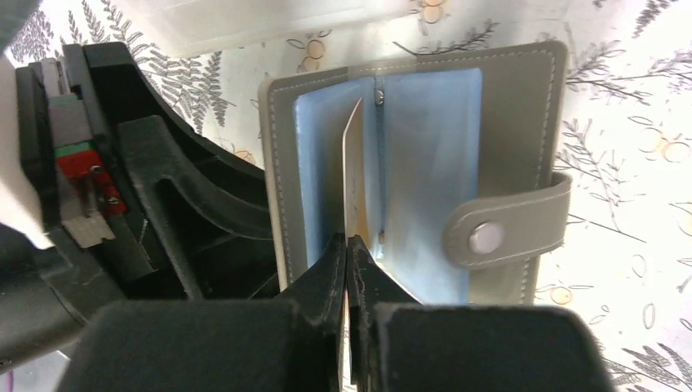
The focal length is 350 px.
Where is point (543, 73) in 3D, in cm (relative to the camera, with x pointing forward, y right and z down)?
(10.8, 6.0, -3.9)

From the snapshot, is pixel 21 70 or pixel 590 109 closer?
pixel 21 70

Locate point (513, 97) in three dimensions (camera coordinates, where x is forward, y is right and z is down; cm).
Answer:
(11.4, 5.3, -3.3)

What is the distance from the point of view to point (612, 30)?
0.133m

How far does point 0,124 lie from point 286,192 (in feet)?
0.221

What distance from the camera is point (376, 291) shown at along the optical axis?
87mm

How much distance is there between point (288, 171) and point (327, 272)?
3.4 cm

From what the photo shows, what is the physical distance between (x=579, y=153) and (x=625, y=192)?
2.5cm

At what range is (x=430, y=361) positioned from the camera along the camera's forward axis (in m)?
0.031

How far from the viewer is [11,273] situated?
0.287ft

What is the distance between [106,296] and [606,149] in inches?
7.19

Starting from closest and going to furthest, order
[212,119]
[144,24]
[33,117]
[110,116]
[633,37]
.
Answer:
[33,117] < [110,116] < [633,37] < [144,24] < [212,119]

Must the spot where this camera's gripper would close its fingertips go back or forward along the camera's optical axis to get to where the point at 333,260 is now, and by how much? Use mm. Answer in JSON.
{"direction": "back", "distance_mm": 37}

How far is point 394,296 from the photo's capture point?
8.4 cm

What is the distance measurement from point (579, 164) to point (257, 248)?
0.138m

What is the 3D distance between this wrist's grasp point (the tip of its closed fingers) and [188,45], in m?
0.118

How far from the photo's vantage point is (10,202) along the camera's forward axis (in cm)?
6.4

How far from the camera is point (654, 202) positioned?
5.64 inches

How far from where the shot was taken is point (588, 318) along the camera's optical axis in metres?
0.165

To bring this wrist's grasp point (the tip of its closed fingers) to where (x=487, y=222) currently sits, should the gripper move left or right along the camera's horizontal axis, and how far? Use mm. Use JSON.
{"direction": "right", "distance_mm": 39}

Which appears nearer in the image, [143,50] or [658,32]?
[658,32]

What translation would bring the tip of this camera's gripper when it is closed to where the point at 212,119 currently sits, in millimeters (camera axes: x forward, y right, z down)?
(63, -82, -67)

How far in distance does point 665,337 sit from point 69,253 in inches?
8.76

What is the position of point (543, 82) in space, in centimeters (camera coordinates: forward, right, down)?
(10.8, 6.0, -3.6)

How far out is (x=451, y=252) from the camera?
9.7 centimetres

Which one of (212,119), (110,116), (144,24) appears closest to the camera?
(110,116)

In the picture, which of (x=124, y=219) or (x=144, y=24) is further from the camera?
(x=144, y=24)
